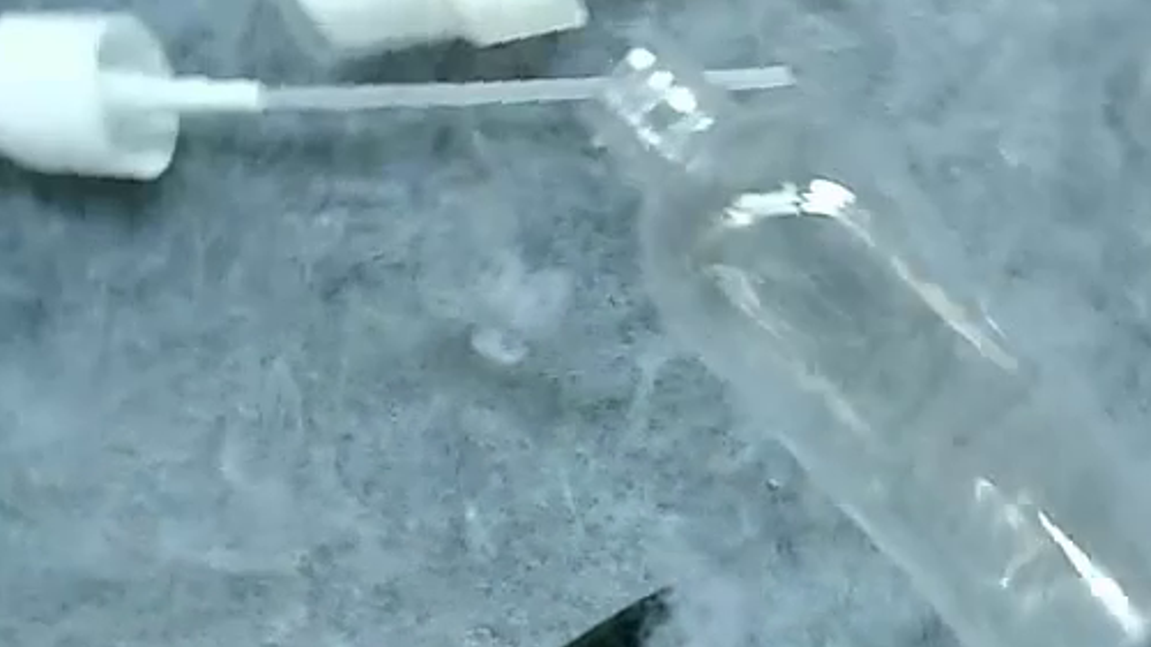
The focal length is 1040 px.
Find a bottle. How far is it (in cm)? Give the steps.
Pixel: (970, 466)
Edge pixels: (786, 443), (953, 288)
Span in the image = sqrt((953 - 786)**2 + (443 - 288)**2) = 228 px
Actual span ~ 4.0 cm
Depth = focal length * actual span / span in the image = 1040 * 4.0 / 228 = 18.2 cm
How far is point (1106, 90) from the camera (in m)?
0.175
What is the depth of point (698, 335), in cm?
17.9
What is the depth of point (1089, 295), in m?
0.183
